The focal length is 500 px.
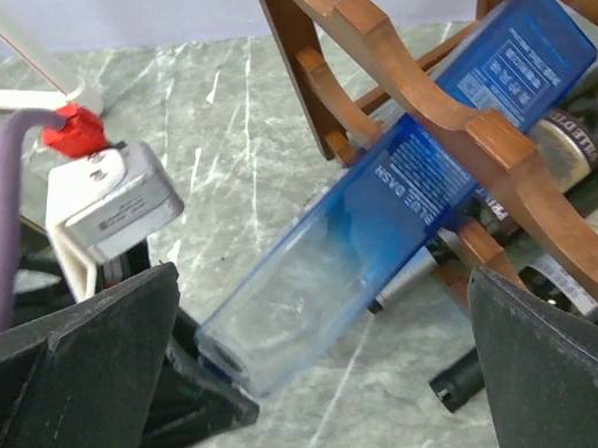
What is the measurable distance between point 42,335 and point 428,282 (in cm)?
37.9

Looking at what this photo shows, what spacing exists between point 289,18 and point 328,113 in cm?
11.6

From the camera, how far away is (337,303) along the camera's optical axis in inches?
10.86

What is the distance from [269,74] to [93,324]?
51.7cm

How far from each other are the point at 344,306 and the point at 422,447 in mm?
183

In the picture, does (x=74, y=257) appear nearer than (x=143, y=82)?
Yes

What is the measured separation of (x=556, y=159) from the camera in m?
0.367

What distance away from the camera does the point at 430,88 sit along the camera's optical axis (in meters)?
0.231

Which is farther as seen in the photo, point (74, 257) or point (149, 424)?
point (149, 424)

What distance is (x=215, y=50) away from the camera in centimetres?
62.1

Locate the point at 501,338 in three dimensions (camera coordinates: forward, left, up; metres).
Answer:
(0.114, -0.048, -0.027)

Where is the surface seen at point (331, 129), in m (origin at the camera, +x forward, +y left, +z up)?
(0.473, -0.031, 0.090)

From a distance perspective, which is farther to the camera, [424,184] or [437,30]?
[437,30]

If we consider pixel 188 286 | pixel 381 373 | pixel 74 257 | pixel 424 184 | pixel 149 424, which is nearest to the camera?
pixel 74 257

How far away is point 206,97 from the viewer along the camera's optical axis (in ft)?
1.941

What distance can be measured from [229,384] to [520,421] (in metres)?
0.207

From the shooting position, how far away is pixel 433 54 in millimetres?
480

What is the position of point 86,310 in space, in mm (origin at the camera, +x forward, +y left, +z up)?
(110, 45, -18)

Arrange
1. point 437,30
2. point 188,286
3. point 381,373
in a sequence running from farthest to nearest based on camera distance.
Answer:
point 437,30 > point 188,286 > point 381,373

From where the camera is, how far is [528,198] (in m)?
0.190

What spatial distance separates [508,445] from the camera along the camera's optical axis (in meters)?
0.111

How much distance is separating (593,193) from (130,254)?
37.4 centimetres

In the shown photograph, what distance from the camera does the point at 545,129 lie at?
37.5 cm
